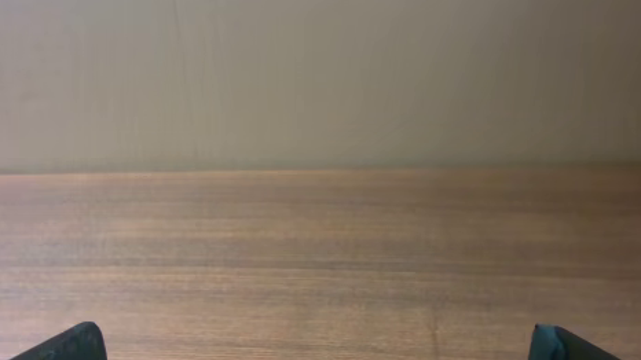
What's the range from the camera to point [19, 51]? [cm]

59.3

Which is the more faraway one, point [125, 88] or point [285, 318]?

point [125, 88]

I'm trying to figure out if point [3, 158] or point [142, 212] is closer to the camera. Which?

point [142, 212]

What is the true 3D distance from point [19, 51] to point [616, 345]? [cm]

73.6

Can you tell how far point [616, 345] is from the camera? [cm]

32.1

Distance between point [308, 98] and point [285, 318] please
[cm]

32.1

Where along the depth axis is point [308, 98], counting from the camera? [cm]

59.6

